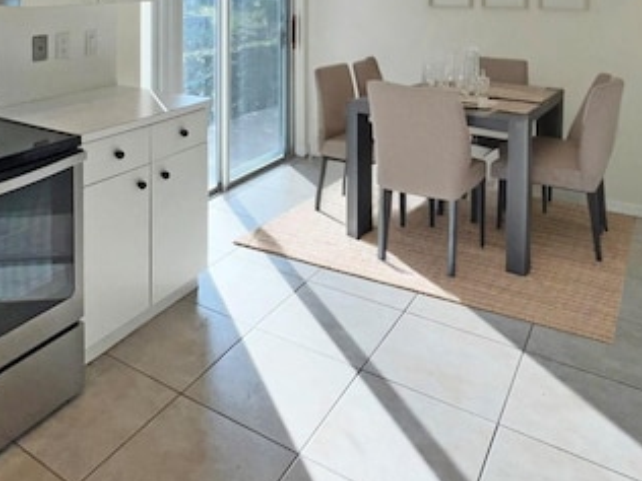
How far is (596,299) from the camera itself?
3349 mm

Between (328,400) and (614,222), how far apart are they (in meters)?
2.81

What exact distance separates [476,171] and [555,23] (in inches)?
66.3

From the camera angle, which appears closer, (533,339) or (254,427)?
(254,427)

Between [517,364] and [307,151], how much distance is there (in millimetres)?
3379

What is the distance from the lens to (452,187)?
135 inches

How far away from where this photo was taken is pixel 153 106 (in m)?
2.78

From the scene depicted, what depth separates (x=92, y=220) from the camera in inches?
93.7

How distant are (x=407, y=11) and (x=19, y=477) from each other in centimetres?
426

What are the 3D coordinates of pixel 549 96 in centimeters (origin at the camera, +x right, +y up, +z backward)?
(125, 81, -398)

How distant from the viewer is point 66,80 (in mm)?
2913

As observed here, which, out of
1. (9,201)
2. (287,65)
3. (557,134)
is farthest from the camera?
(287,65)

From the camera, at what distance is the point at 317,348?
2781 mm

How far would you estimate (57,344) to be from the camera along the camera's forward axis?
220cm

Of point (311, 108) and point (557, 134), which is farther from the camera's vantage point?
point (311, 108)

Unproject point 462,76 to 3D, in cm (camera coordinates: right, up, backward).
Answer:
(78, 93, -396)

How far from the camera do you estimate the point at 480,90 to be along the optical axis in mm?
3870

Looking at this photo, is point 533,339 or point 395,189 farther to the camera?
point 395,189

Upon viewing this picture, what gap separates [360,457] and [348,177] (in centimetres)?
200

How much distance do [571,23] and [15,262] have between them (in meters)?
3.95

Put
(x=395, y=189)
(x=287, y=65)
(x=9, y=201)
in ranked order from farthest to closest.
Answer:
(x=287, y=65), (x=395, y=189), (x=9, y=201)

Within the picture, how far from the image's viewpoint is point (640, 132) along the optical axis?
461 cm

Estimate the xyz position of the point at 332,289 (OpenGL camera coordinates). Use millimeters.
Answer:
(42, -225, -3313)
